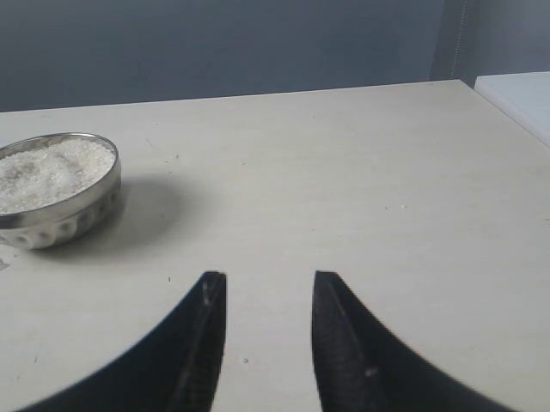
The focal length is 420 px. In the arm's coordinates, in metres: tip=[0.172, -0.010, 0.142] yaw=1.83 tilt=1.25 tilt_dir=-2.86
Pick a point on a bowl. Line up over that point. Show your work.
Bowl: at (54, 191)
Where the gripper would land: below the image
Gap right in the image ≈ -0.196 m
Gap up in the image ≈ 0.216 m
Image right, in the arm's axes = (cos(yaw), sin(yaw)) = (cos(1.83), sin(1.83)) = (-0.256, 0.967)
Image up, in the arm's axes = (-sin(yaw), cos(yaw)) = (-0.967, -0.256)
Move = gap right · image right + gap up · image up = -0.196 · (-0.256, 0.967) + 0.216 · (-0.967, -0.256) = (-0.159, -0.245) m
New position = tip + move = (0.172, -0.010) + (-0.159, -0.245) = (0.013, -0.255) m
Length of the move = √((-0.159)² + (-0.245)²) = 0.292 m
Lined up before moving (within 0.02 m)? 0.292 ≥ 0.02, so no
